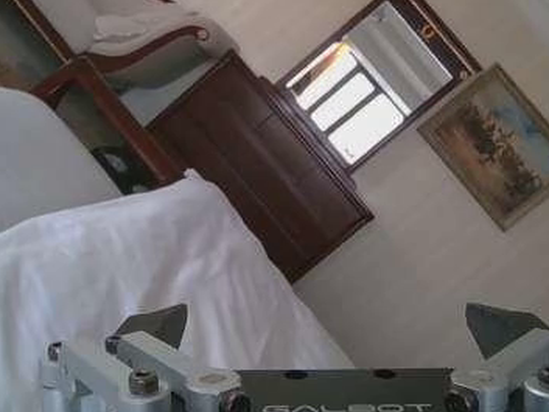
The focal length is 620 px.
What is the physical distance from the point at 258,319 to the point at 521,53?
2927 mm

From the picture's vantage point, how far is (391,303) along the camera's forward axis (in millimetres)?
3752

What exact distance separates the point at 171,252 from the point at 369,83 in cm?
265.6

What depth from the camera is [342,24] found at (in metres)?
3.597

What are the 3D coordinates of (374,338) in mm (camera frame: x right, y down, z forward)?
(614, 806, 3779)

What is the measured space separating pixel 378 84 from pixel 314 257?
1.112 metres

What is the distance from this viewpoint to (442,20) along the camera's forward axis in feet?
11.393

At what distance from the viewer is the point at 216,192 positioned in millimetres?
1785

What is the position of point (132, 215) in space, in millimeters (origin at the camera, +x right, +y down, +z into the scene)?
(-268, 16, 1181)

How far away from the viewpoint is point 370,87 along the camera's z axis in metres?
3.601

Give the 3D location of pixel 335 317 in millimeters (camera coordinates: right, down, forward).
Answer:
(376, 682, 3787)

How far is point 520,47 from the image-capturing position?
352.4 centimetres

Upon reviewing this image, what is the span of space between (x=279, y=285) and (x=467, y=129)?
2352 mm

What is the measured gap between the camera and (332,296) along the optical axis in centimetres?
377.7

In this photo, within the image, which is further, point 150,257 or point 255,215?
point 255,215

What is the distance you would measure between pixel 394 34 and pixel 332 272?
1476 millimetres

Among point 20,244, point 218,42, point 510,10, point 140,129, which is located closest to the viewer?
point 20,244

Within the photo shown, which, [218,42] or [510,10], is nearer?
[218,42]

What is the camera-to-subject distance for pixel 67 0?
122.54 inches

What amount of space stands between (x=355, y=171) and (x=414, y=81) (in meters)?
0.640

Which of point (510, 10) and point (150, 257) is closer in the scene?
point (150, 257)

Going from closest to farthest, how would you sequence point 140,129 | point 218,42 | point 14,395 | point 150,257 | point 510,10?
point 14,395, point 150,257, point 140,129, point 218,42, point 510,10

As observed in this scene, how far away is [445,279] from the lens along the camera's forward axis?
146.00 inches
